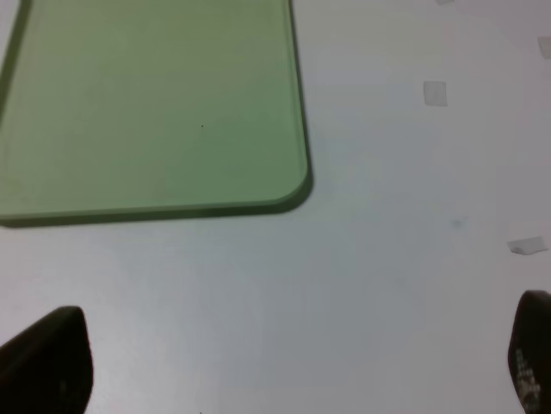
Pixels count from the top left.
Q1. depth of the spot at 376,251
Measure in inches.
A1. Around 15.7 inches.

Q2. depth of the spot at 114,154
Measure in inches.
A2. Around 17.4 inches.

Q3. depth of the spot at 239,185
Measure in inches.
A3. Around 16.8 inches.

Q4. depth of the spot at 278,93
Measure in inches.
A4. Around 18.8 inches.

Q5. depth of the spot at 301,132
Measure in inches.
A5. Around 17.8 inches.

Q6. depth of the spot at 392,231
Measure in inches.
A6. Around 16.0 inches.

